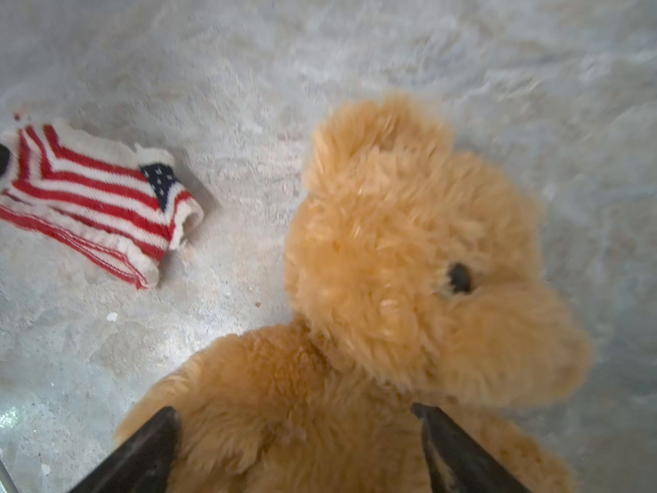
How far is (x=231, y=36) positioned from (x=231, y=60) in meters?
0.02

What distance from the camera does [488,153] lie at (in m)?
0.21

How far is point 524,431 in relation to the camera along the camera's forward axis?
168 mm

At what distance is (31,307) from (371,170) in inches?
11.21

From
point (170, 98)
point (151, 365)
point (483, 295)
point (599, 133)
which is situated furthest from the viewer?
point (170, 98)

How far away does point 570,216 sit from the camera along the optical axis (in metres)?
0.20

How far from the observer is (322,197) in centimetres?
12.9

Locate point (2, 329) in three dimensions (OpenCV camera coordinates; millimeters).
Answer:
(-273, 63, 195)

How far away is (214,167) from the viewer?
0.22m

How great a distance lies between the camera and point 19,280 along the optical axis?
20.4 centimetres

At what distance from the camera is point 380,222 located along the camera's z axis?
121 mm

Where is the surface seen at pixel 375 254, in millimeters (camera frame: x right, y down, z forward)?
(19, 4, 118)

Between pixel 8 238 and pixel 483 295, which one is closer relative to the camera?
pixel 483 295

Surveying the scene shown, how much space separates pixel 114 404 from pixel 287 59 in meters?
0.29

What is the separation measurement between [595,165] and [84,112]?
0.40 meters

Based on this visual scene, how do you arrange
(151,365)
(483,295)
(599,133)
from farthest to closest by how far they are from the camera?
(599,133) > (151,365) > (483,295)

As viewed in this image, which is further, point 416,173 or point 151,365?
point 151,365

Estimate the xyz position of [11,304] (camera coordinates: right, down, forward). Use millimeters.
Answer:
(-269, 44, 200)

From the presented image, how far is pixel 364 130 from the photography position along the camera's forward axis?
0.14m

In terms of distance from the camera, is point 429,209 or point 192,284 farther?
point 192,284

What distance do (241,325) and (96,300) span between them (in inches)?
4.88

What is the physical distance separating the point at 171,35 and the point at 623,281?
384 millimetres

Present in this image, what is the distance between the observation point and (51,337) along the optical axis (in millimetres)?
192
